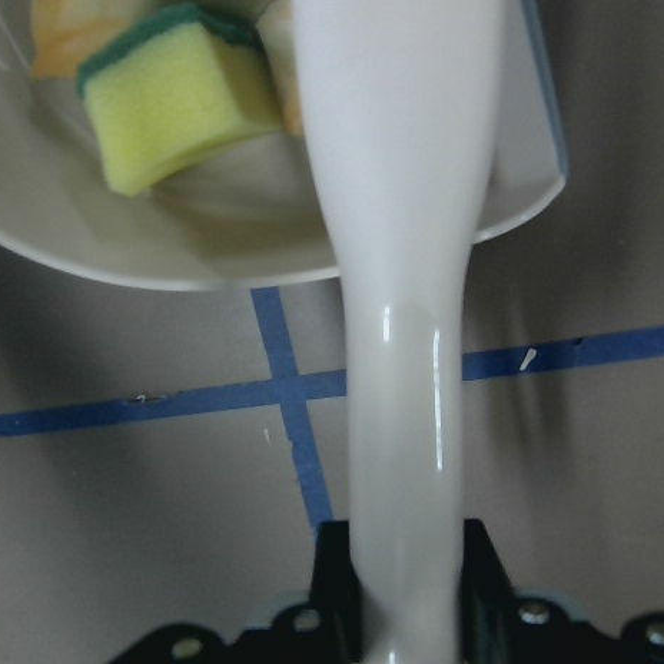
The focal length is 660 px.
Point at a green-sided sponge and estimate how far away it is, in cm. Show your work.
Pixel: (178, 90)
Edges: (93, 127), (259, 51)
Size in the image = √((259 - 93)² + (127 - 51)²) = 183 px
Physical size ≈ 4.3 cm
Distance from the camera = focal length × physical size / size in the image = 660 × 4.3 / 183 = 15.5 cm
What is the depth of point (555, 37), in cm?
18.6
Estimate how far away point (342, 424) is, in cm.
23.7
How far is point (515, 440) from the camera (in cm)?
22.8
